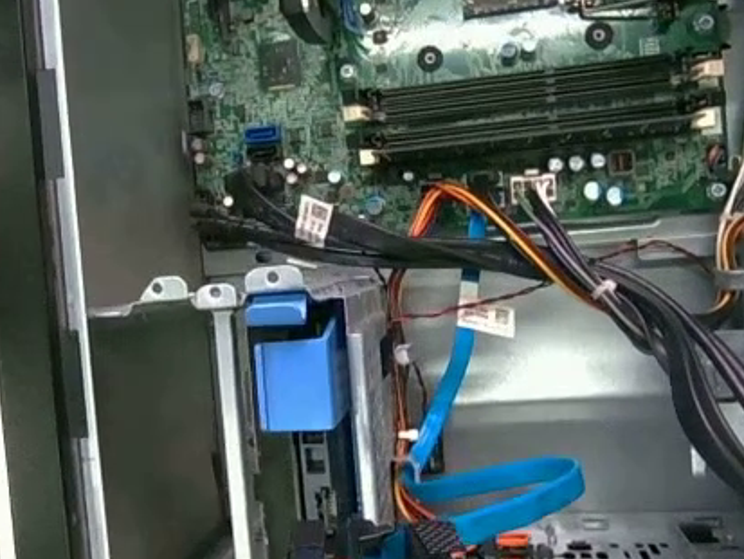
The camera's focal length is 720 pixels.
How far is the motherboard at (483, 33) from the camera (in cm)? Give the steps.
Real size ~ 25.3 cm
Opposite edges: (184, 33), (728, 33)
Size in the image = 728 - 184 = 544 px
Distance = focal length * real size / size in the image = 720 * 25.3 / 544 = 33.5 cm
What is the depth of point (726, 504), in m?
0.329
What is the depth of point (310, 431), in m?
0.213
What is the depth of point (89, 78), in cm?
25.3
